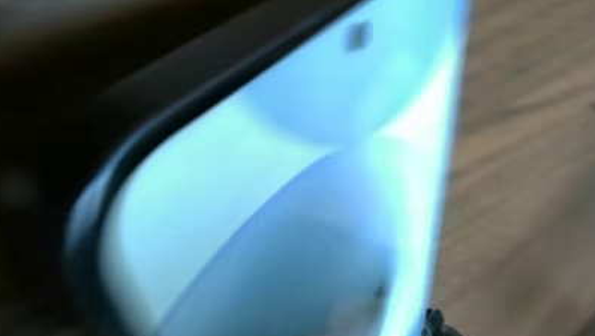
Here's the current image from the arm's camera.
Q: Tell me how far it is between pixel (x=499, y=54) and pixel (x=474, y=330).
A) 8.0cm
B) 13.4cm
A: B
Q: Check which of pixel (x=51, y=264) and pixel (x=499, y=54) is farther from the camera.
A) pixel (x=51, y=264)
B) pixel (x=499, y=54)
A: B
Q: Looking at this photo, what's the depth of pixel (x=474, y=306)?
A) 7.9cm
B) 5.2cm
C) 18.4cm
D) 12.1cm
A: C
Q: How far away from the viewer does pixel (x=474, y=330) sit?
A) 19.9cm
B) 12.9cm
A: A
